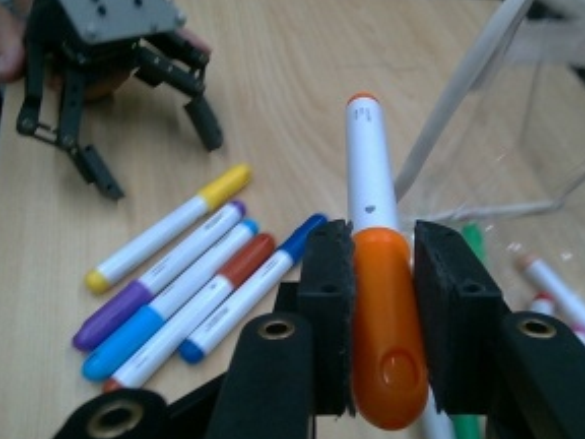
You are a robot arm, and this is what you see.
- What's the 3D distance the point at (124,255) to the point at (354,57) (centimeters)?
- 31.7 cm.
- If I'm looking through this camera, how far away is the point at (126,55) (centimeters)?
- 31.6 cm.
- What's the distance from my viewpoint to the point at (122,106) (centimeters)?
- 38.3 cm.
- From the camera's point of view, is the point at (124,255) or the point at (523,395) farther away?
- The point at (124,255).
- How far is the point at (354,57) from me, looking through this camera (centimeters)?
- 47.0 cm.
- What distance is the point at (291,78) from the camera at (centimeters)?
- 43.5 cm.
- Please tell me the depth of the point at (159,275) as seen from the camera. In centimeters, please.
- 27.8 cm.
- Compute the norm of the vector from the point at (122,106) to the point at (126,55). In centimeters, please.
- 7.4 cm.
